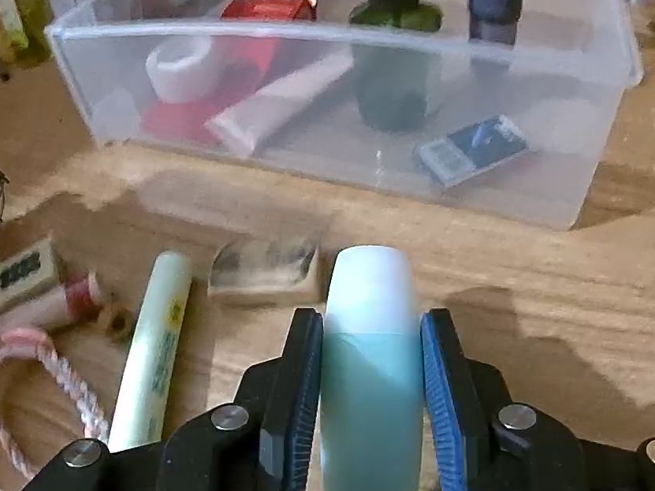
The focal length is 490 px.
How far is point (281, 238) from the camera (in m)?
0.193
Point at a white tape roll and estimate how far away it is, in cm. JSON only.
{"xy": [184, 68], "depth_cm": 18.9}
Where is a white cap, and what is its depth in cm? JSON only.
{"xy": [373, 285], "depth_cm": 11.8}
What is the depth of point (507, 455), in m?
0.072
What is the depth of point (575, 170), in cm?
16.0
